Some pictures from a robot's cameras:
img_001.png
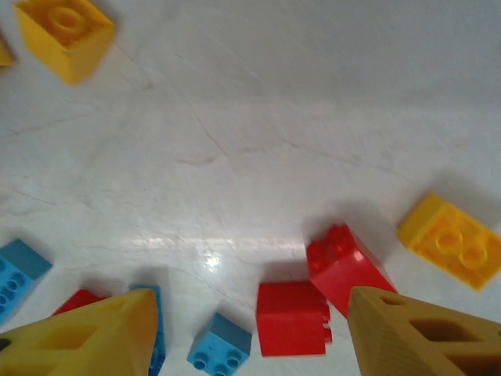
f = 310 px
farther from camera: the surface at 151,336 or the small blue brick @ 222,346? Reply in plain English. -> Between the surface at 151,336 and the small blue brick @ 222,346, the greater distance from the camera belongs to the small blue brick @ 222,346.
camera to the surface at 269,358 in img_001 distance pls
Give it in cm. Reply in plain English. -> Along the camera's viewing axis, the surface at 269,358 in img_001 is 22.4 cm out.
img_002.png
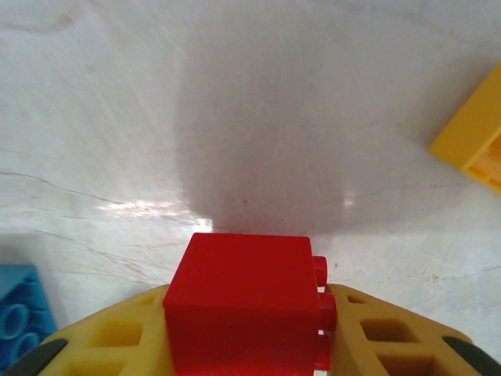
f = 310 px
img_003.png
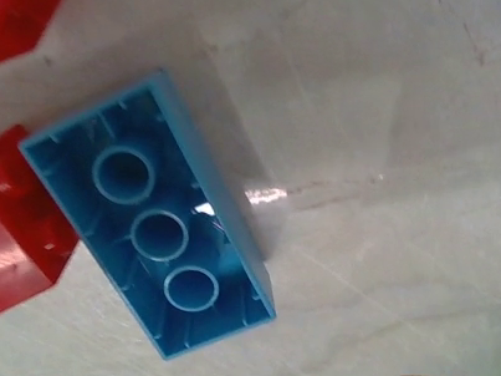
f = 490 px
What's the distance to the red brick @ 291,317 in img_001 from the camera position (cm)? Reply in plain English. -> The distance from the camera to the red brick @ 291,317 in img_001 comes out to 17.5 cm.
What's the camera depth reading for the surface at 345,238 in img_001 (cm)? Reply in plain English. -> From where the picture was taken, the surface at 345,238 in img_001 is about 17.0 cm away.
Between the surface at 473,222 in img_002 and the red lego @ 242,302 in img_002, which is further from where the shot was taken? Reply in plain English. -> Of the red lego @ 242,302 in img_002 and the surface at 473,222 in img_002, the one sitting further away is the surface at 473,222 in img_002.
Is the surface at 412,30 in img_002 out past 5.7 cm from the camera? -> yes
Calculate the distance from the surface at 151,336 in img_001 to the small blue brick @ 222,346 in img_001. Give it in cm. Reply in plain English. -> Straight-line distance, the surface at 151,336 in img_001 to the small blue brick @ 222,346 in img_001: 12.7 cm.
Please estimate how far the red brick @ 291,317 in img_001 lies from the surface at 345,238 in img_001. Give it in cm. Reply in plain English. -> The red brick @ 291,317 in img_001 and the surface at 345,238 in img_001 are 5.5 cm apart.
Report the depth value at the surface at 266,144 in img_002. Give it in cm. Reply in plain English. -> The surface at 266,144 in img_002 appears at a camera distance of 10.4 cm.
